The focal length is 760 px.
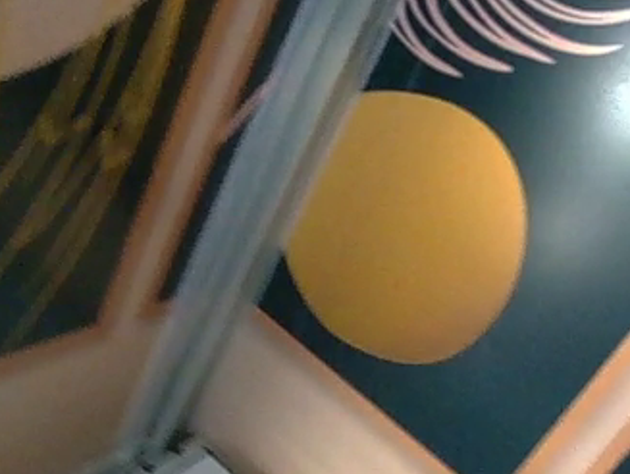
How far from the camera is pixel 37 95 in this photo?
0.34 metres

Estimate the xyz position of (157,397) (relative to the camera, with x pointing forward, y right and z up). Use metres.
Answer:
(0.581, -0.116, -0.120)

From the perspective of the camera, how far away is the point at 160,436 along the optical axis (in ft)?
1.92

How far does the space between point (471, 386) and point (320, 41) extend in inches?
9.01

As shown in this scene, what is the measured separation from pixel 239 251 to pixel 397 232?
0.361 ft

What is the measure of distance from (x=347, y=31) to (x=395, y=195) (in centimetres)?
10.2

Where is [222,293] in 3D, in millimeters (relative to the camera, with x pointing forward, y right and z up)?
(538, -62, -40)

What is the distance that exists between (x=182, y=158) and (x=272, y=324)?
156 mm

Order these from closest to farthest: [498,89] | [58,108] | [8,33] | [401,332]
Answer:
[8,33], [58,108], [498,89], [401,332]

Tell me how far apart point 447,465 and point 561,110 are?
0.24 m

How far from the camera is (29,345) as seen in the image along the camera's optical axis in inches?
17.44

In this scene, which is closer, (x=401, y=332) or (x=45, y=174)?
(x=45, y=174)

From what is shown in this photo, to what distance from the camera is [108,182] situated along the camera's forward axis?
1.344 ft

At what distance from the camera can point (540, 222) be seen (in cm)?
42.8

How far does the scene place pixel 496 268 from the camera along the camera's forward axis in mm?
449

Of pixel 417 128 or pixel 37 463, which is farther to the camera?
pixel 37 463

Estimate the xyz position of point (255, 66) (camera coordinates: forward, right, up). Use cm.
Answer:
(44.2, -3.2, 9.5)

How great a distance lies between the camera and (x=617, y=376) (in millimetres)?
418

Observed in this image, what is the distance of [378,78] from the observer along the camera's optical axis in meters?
0.47

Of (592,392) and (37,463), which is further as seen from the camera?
(37,463)

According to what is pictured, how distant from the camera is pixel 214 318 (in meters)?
0.55

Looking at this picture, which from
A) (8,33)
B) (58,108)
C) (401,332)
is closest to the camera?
(8,33)

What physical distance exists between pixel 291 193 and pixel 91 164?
0.15 m
